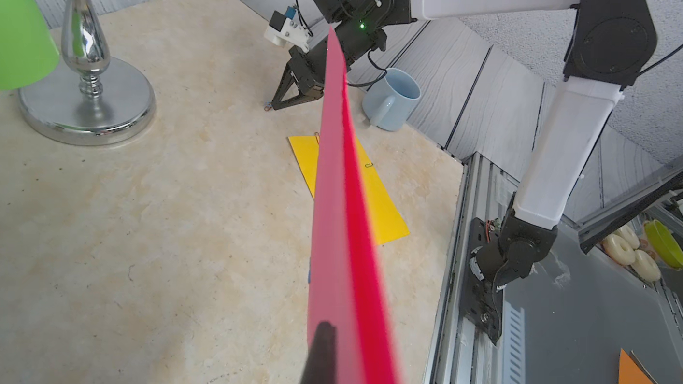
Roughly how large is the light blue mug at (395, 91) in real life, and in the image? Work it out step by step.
Physical size ~ 13.0 cm
Endpoints: (373, 125), (408, 73)
Apparent size = sqrt((408 - 373)**2 + (125 - 73)**2) = 63 px
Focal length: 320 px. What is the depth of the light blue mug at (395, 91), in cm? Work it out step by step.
Distance = focal length * physical size / apparent size = 320 * 13.0 / 63 = 66.0 cm
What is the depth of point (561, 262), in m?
0.664
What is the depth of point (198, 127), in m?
0.487
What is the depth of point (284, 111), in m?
0.586
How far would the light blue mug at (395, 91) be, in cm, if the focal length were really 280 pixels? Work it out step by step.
Distance = focal length * physical size / apparent size = 280 * 13.0 / 63 = 57.8 cm
